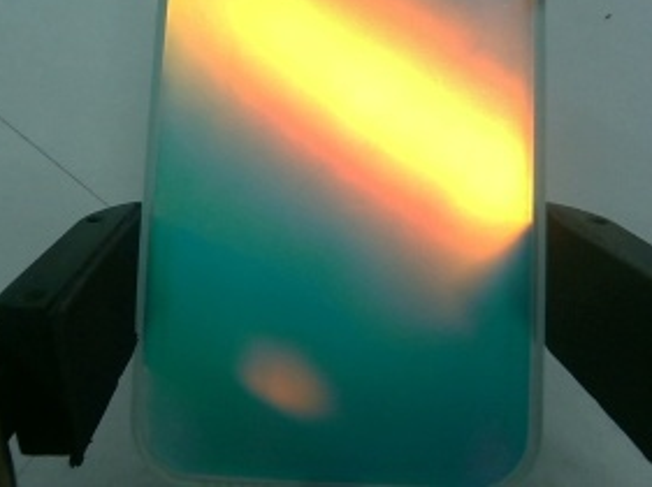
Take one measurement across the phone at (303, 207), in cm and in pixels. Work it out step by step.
Real size ~ 6.4 cm
Edge pixels: (145, 207), (537, 207)
Size in pixels = 537 - 145 = 392 px
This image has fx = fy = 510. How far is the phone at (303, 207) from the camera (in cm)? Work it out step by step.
Distance = focal length * real size / size in pixels = 510 * 6.4 / 392 = 8.3 cm
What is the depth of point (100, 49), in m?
0.15
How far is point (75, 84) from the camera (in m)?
0.15
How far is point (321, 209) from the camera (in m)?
0.08
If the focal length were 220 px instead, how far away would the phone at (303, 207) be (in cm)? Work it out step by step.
Distance = focal length * real size / size in pixels = 220 * 6.4 / 392 = 3.6 cm
